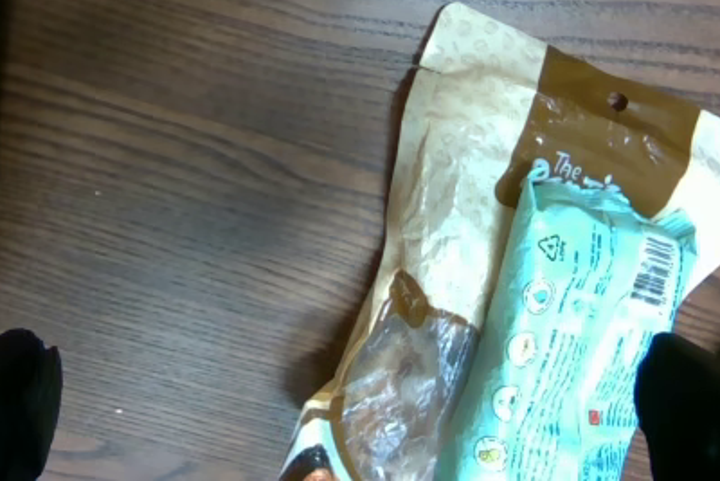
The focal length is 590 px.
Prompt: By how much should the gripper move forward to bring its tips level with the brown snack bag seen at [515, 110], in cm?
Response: 13.0

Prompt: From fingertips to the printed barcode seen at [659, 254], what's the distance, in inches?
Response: 6.8

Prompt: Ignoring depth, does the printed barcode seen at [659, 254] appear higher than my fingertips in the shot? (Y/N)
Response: Y

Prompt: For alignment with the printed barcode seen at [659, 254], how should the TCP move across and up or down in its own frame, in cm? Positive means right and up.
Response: 12.3, -5.5

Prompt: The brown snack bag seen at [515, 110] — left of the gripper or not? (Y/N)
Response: N

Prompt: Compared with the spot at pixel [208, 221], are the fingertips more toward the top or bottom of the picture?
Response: bottom

